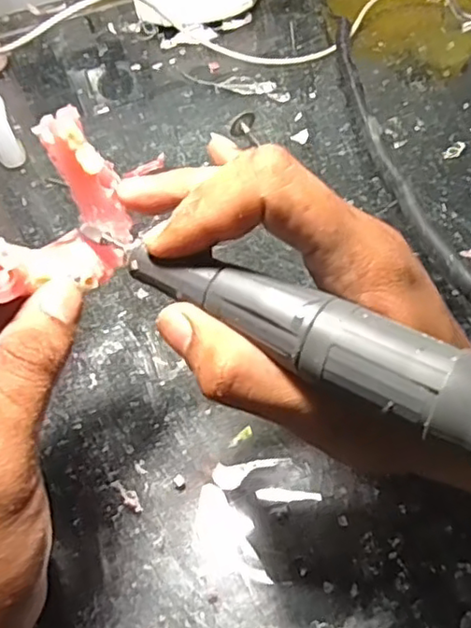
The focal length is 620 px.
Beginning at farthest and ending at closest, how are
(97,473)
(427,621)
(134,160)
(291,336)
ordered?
(134,160) → (97,473) → (427,621) → (291,336)

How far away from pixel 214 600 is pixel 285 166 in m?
0.18

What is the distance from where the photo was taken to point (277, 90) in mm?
449

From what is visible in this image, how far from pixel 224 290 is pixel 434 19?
418 mm

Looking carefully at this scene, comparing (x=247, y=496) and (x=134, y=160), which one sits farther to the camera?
(x=134, y=160)

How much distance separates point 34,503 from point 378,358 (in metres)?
0.11

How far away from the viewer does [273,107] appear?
1.454ft

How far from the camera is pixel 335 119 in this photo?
429 millimetres

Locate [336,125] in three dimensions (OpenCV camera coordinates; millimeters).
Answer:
(71, -132, 424)

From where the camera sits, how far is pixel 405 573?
9.96 inches

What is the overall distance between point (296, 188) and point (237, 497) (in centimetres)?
16.1

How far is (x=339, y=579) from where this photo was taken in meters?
0.26

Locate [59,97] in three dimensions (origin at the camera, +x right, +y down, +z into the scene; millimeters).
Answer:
(-133, -166, 482)

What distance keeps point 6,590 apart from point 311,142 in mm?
323

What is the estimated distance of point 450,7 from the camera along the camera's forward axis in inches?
19.30

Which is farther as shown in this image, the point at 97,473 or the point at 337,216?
the point at 97,473

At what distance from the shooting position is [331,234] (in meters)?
0.18

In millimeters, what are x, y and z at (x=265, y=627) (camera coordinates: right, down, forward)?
(13, 123, 251)

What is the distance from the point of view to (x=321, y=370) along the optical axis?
17.3 cm

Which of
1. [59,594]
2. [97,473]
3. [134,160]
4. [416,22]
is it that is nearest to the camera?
[59,594]

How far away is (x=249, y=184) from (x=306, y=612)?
0.576 ft

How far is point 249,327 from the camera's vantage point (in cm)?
18.6

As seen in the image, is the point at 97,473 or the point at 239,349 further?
the point at 97,473
